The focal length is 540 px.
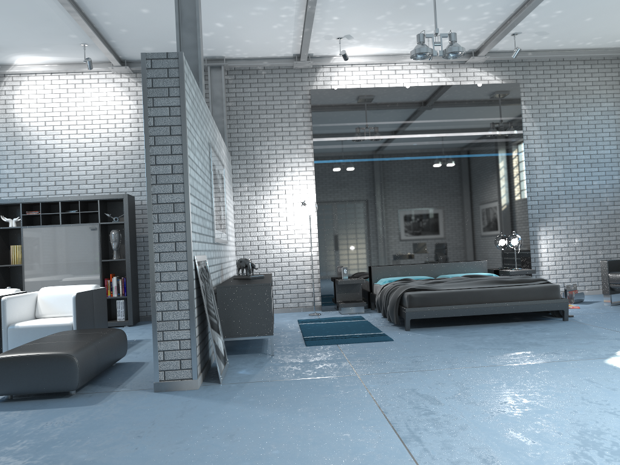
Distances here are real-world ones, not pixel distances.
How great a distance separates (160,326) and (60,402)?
2.76 feet

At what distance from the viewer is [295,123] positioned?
28.1ft

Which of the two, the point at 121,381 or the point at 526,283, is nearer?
the point at 121,381

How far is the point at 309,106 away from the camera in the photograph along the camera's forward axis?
8.60 m

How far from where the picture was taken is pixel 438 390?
3.57 metres

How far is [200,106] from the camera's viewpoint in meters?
4.90

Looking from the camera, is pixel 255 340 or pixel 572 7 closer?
pixel 255 340

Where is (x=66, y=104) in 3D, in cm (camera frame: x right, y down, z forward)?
(-379, -199, 836)

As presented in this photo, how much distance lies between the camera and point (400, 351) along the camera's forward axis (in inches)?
194

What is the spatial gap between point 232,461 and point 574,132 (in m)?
8.37

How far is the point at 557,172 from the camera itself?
29.0ft

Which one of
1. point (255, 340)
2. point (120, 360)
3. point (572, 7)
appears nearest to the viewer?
point (120, 360)

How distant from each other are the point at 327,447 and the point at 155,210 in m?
2.17

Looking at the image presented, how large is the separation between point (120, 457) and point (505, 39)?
7.84 meters

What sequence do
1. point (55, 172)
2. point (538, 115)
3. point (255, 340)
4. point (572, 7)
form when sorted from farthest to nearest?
point (538, 115)
point (55, 172)
point (572, 7)
point (255, 340)

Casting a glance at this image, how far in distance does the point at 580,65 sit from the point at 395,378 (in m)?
7.39

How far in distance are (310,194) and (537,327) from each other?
4.01 meters

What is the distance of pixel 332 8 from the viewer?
677 centimetres

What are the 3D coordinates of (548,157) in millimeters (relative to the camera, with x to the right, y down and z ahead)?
(3920, -1230, 8833)

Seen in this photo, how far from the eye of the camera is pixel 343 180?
27.7ft

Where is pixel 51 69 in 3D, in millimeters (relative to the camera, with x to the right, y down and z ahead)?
(-3904, -2458, 8117)

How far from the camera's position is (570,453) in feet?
7.96

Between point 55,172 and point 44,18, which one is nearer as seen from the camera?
point 44,18
